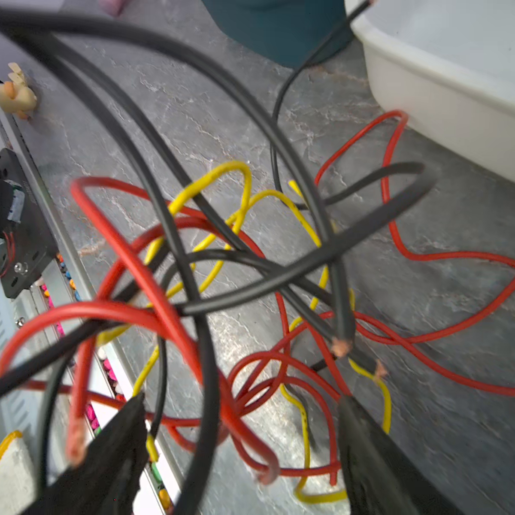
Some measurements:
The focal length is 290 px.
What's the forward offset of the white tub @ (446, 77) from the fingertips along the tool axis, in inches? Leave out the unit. 2.5
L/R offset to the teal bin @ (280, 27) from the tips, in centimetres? right by 2.7
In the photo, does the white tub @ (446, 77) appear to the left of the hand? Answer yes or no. no
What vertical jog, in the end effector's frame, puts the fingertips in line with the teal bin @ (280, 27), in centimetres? up by 12.1
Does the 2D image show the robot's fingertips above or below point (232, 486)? above
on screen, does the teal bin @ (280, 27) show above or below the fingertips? above
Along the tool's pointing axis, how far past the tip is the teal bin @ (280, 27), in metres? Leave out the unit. 0.157
